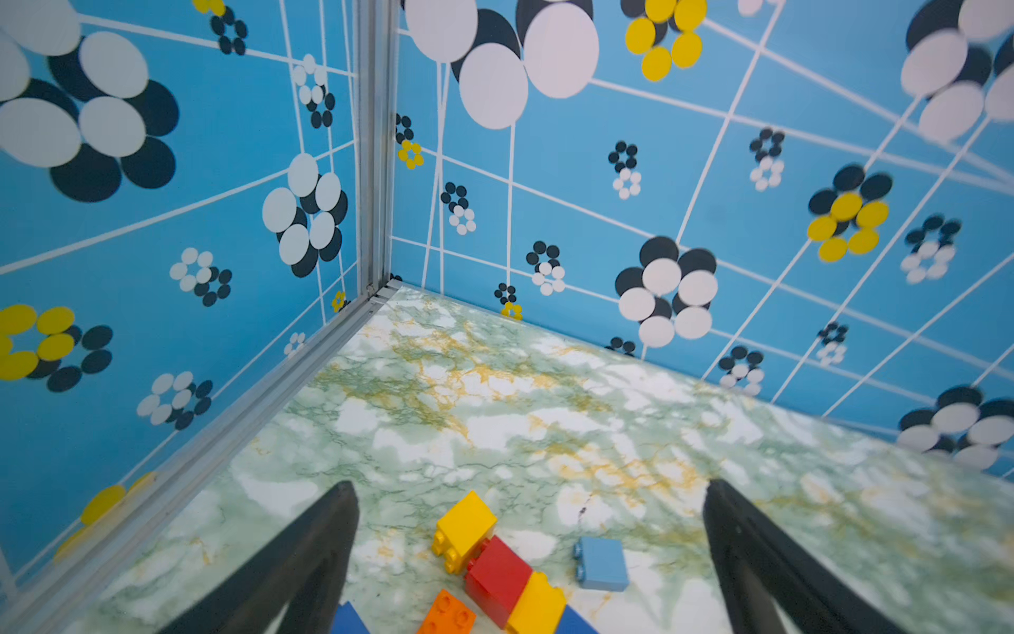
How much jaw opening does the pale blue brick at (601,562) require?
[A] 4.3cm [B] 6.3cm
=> A
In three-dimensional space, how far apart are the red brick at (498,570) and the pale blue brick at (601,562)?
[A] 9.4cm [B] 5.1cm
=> A
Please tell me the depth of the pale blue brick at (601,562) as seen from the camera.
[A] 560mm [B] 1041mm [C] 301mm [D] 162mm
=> C
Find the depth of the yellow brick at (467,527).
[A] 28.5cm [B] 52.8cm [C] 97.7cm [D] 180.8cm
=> A
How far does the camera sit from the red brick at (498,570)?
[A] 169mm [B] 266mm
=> B
